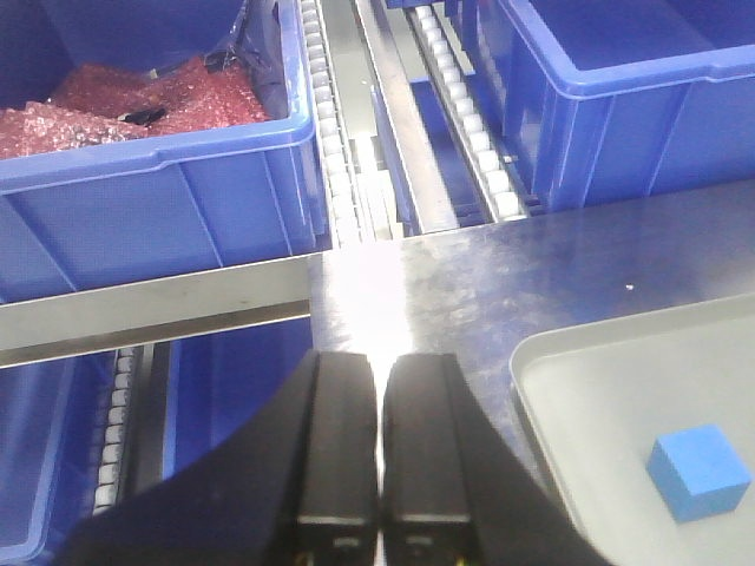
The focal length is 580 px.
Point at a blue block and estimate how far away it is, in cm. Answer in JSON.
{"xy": [698, 471], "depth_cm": 30.5}
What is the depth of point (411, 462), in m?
0.086
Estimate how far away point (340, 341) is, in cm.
44.3
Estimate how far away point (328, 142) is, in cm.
62.3
